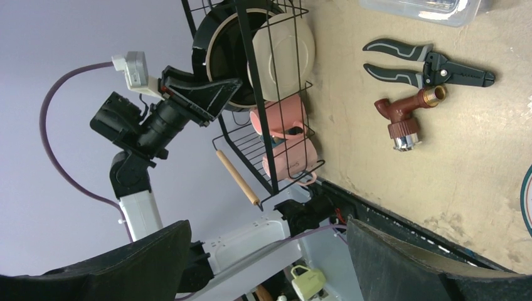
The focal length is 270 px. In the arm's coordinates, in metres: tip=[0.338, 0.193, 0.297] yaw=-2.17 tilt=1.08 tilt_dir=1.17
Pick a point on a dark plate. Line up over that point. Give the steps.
Dark plate: pixel (218, 53)
Where the gripper would land: right of the image
Gap right in the image ~ -0.334 m
Gap up in the image ~ -0.111 m
Image right, in the arm's axes = (cos(yaw), sin(yaw)) = (cos(-2.17), sin(-2.17)) = (-0.564, -0.826)
Image up, in the arm's axes = (-sin(yaw), cos(yaw)) = (0.826, -0.564)
Move = gap right * image right + gap up * image up = -0.334 * (-0.564, -0.826) + (-0.111) * (0.826, -0.564) = (0.097, 0.338) m
Target = tip + move = (0.338, 0.193) + (0.097, 0.338) = (0.435, 0.531) m
Distance to move = sqrt(0.097**2 + 0.338**2) = 0.352 m
Lined up already (within 0.02 m)? 0.352 >= 0.02, so no
